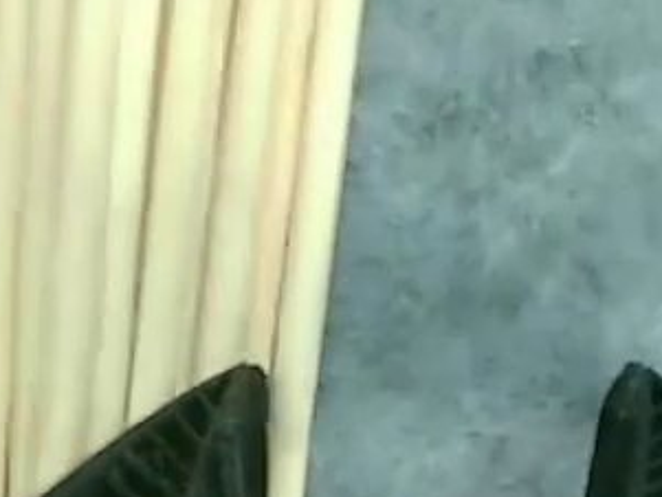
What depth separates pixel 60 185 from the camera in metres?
0.12

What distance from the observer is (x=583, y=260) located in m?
0.13

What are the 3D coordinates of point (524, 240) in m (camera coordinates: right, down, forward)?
(0.025, -0.001, 0.129)

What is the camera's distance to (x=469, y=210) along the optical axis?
12.8 centimetres

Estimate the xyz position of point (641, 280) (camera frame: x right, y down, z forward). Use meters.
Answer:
(0.041, 0.004, 0.130)

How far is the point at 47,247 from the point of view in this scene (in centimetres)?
12.4

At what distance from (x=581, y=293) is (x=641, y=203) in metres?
0.01

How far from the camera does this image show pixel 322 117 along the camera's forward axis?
12.3cm

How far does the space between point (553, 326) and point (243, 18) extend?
5.6cm

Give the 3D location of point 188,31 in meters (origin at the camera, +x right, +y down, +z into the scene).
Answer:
(-0.017, -0.026, 0.120)

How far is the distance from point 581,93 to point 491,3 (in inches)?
0.65

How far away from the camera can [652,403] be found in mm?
111

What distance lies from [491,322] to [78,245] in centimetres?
5.4

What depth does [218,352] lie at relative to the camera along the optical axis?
0.413 ft

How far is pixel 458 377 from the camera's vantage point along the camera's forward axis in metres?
0.13

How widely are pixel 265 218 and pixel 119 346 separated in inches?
0.96

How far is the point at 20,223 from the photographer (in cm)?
12.4

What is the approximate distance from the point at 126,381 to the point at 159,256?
1.7 cm
